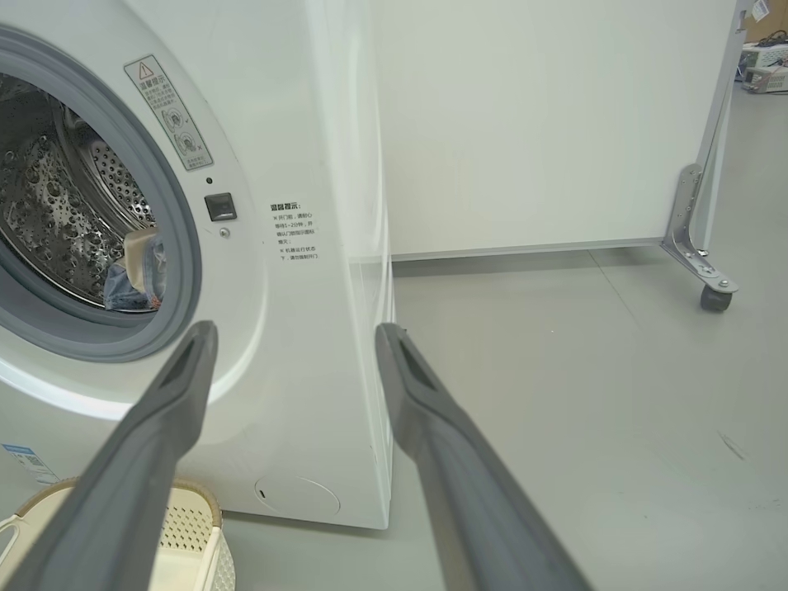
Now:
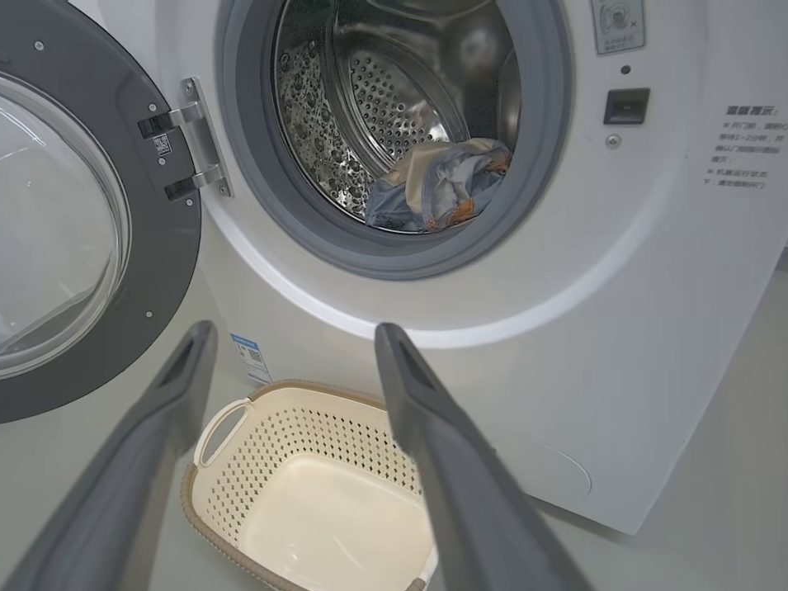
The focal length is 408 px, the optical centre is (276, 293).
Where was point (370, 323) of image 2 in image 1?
[123, 404]
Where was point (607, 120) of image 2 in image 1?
[213, 218]
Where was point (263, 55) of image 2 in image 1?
out of view
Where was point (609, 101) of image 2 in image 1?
[208, 204]
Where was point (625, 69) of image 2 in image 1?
[209, 180]
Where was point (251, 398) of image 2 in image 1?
[19, 513]
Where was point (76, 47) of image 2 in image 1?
out of view
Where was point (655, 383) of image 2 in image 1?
[330, 408]
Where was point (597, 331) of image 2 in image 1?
[275, 377]
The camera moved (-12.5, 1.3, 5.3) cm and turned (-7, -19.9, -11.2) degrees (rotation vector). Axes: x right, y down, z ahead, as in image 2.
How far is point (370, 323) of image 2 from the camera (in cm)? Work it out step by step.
Match in image 1: (123, 404)
Lens distortion: small
With the camera's turn undone = (123, 404) rotated by (7, 19.9, 11.2) degrees = (260, 330)
Disparity in x = 260 − 370 = -110 px
Pixels from centre = 260 − 276 = -16 px
Depth = (focal length × move right − pixels from centre × move ahead) / disparity = (408 × (-12.5) − (-16) × 5.3) / (-110) = (-5100 − (-84.8)) / (-110) = -5015.2 / (-110) = 45.6 cm
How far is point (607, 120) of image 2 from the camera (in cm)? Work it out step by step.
Match in image 1: (213, 218)
Lens distortion: too large to triangulate
Depth by eye ≈ 23.4 cm
